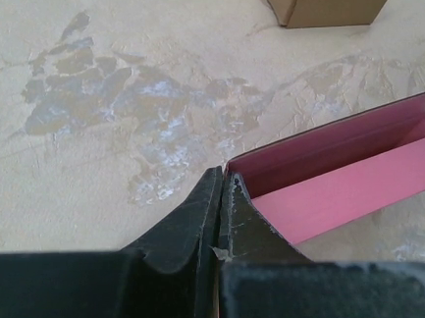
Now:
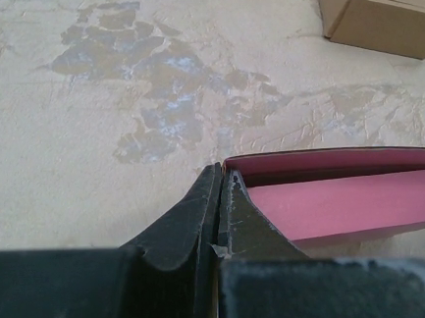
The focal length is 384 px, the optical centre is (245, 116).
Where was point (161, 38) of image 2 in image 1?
[128, 69]
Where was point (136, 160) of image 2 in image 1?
[153, 199]
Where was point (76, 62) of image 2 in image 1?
[49, 118]
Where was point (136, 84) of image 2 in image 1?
[122, 123]
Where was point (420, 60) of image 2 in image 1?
[369, 25]
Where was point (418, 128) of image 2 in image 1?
[389, 87]
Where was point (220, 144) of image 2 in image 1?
[226, 158]
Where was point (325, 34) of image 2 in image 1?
[280, 23]
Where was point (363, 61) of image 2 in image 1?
[322, 39]
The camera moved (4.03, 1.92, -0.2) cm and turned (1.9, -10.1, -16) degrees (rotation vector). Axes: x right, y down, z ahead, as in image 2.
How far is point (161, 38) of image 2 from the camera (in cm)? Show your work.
Match in image 1: (128, 69)
Lens distortion: small
Corrected for the turn = (128, 69) rotated by (-1.9, 10.1, 16) degrees = (213, 63)
Disparity in x = 213 - 161 = 52 px
Pixels from centre = 213 - 245 = -32 px
Depth = (focal length * move right - pixels from centre * move ahead) / disparity = (384 * 4.03 - (-32) * (-0.2)) / 52 = (1547.52 - 6.4) / 52 = 1541.12 / 52 = 29.6 cm
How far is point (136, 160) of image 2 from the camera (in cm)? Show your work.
Match in image 1: (153, 199)
Lens distortion: small
Corrected for the turn = (153, 199) rotated by (-1.9, 10.1, 16) degrees = (201, 191)
Disparity in x = 201 - 136 = 65 px
Pixels from centre = 201 - 245 = -44 px
Depth = (focal length * move right - pixels from centre * move ahead) / disparity = (384 * 4.03 - (-44) * (-0.2)) / 65 = (1547.52 - 8.8) / 65 = 1538.72 / 65 = 23.7 cm
